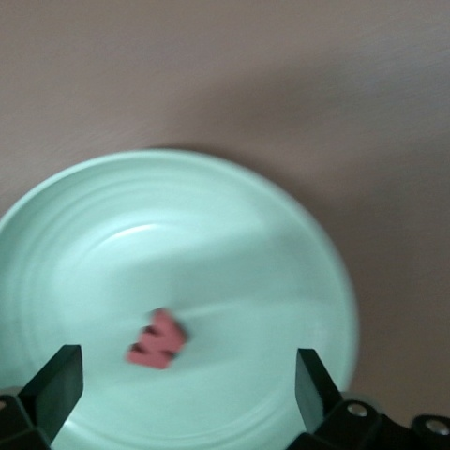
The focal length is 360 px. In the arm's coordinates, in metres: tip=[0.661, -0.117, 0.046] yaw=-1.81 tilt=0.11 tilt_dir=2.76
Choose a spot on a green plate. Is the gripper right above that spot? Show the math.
Green plate: at (127, 234)
Going straight down, the gripper lands at: (195, 322)
Offset right in the picture ≈ -0.035 m
Offset up in the picture ≈ 0.053 m
Picture right, in the arm's axes = (cos(yaw), sin(yaw)) = (cos(-1.81), sin(-1.81)) = (-0.237, -0.972)
Picture up, in the arm's axes = (-sin(yaw), cos(yaw)) = (0.972, -0.237)
Move = offset right · picture right + offset up · picture up = -0.035 · (-0.237, -0.972) + 0.053 · (0.972, -0.237) = (0.060, 0.021) m
New position = tip + move = (0.661, -0.117) + (0.060, 0.021) = (0.721, -0.096) m
Distance to move = √(0.060² + 0.021²) = 0.064 m
Lined up (within 0.02 m)? 0.064 ≥ 0.02, so no
